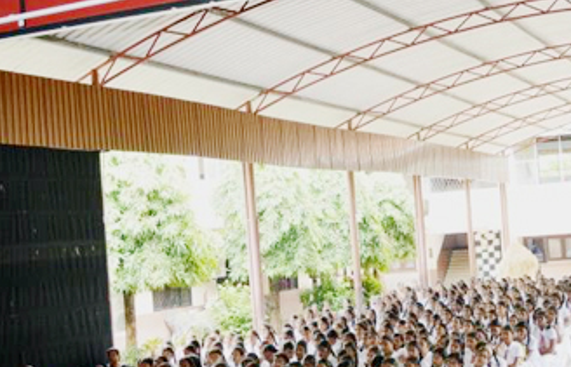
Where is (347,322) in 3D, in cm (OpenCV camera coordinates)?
(90, 203, 1363)

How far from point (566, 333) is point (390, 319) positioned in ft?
8.62

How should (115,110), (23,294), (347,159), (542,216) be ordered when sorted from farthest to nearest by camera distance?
(542,216), (347,159), (115,110), (23,294)

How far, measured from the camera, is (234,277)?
79.3 ft

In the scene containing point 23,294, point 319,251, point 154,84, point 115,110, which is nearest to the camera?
point 23,294

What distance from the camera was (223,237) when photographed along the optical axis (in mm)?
23527

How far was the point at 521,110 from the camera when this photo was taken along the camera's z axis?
22716mm

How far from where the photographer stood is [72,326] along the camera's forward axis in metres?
9.47

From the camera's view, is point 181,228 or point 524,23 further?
point 181,228

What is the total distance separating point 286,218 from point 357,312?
20.8ft

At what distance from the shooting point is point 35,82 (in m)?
9.22

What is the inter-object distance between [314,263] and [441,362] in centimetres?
1372

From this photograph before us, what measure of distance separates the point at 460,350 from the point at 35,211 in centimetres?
445

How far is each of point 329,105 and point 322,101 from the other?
46 cm

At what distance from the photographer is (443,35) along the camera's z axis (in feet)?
44.8

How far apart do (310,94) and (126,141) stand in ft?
18.5

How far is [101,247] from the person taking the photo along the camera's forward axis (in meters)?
9.93

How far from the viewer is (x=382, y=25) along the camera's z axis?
12.8 metres

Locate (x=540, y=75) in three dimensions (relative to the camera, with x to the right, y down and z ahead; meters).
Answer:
(5.10, -2.17, 18.74)

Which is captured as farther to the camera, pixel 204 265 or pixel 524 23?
pixel 204 265

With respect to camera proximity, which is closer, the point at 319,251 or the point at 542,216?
the point at 319,251

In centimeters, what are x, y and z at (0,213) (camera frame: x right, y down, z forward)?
(-250, 27, 862)

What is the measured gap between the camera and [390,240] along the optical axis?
1025 inches
